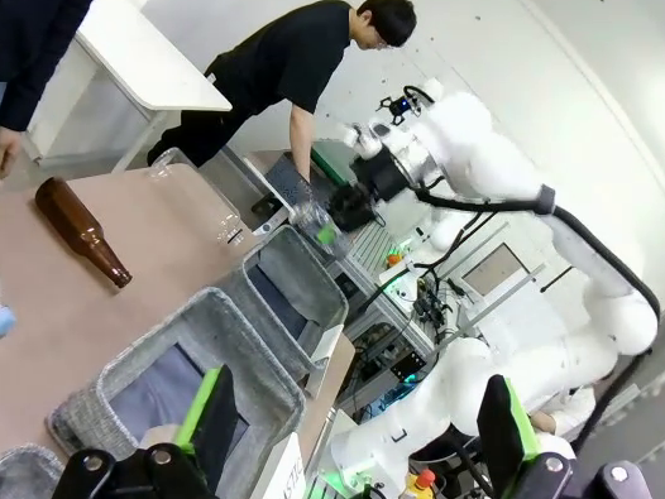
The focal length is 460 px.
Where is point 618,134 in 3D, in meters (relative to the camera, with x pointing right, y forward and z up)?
(1.930, 2.616, 0.797)

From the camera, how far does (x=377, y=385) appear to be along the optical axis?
209.9cm

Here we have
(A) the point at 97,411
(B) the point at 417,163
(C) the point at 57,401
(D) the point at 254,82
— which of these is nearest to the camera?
(A) the point at 97,411

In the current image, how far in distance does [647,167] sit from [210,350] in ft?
10.38

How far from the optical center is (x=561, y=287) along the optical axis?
113.76 inches

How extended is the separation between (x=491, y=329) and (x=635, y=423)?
160.3cm

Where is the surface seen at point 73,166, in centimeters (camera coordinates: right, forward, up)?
(-136.3, 213.6, 45.5)

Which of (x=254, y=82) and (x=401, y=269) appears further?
(x=401, y=269)

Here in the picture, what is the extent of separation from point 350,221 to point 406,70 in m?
2.55

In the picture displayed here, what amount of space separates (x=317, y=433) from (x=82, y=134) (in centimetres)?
203.3

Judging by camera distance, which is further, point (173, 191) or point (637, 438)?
point (637, 438)

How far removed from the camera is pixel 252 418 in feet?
2.06

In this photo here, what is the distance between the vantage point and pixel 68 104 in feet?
5.95

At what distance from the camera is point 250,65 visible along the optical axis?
5.383 feet

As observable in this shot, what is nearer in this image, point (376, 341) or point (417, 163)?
point (417, 163)

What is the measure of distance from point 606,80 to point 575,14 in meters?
0.47

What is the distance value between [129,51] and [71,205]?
1019mm

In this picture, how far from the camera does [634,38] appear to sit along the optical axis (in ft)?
6.91

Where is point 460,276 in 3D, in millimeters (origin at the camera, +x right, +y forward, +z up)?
(778, 2705, -157)

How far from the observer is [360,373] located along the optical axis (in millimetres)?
2325

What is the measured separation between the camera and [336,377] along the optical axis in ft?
2.99

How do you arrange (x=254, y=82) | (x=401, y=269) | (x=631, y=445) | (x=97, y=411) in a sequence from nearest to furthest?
(x=97, y=411) < (x=254, y=82) < (x=401, y=269) < (x=631, y=445)

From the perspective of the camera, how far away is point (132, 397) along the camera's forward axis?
1.647ft
